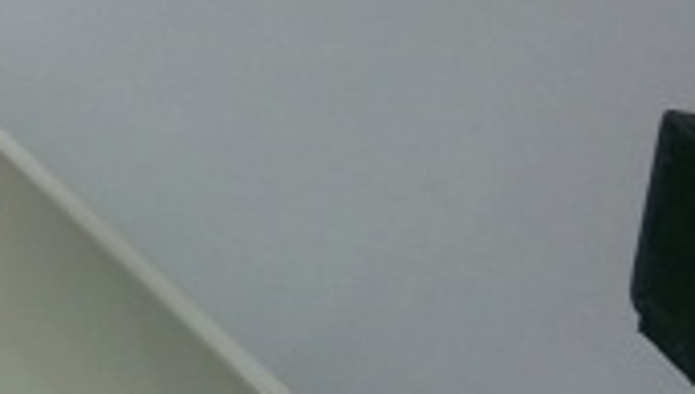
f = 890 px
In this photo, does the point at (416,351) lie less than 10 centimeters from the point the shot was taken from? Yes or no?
no
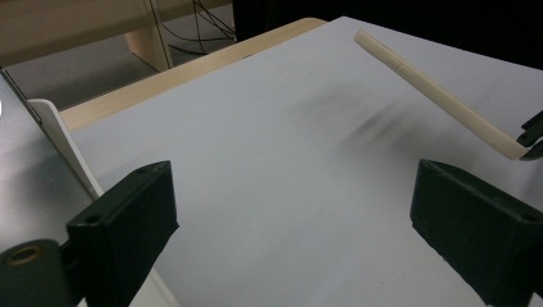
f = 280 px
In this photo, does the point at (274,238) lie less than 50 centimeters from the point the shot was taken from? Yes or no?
yes
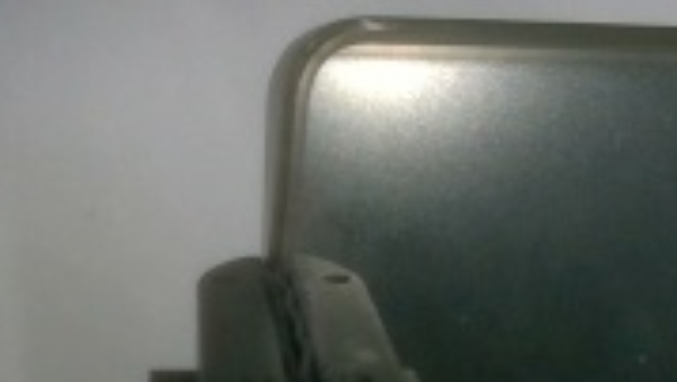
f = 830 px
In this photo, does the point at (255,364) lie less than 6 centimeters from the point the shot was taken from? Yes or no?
no
